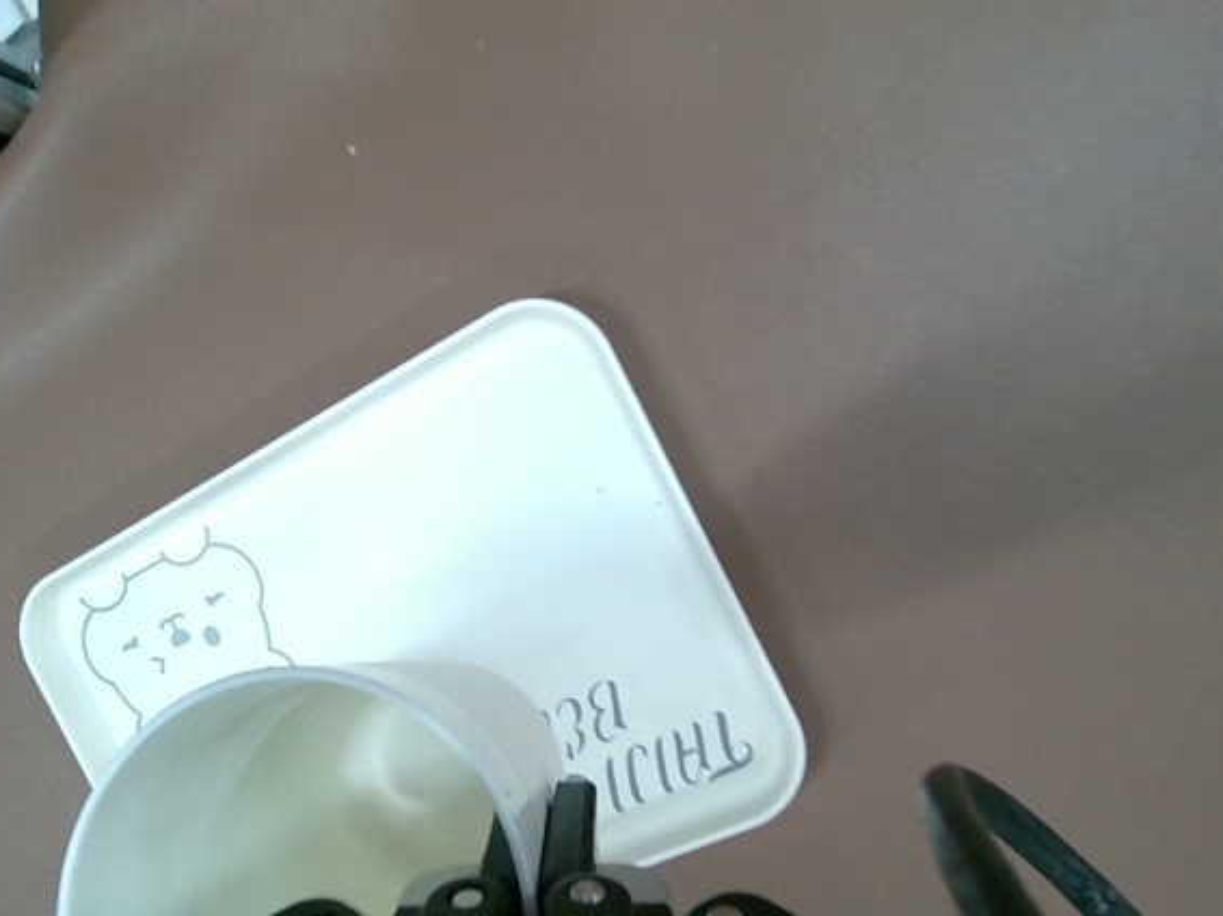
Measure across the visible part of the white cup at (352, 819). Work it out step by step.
Physical size: about 8.1 cm
Edge pixels: (68, 852), (547, 798)
Apparent size = sqrt((547 - 68)^2 + (852 - 798)^2) = 482 px
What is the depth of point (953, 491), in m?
0.303
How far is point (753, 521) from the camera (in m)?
0.320
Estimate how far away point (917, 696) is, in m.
0.315
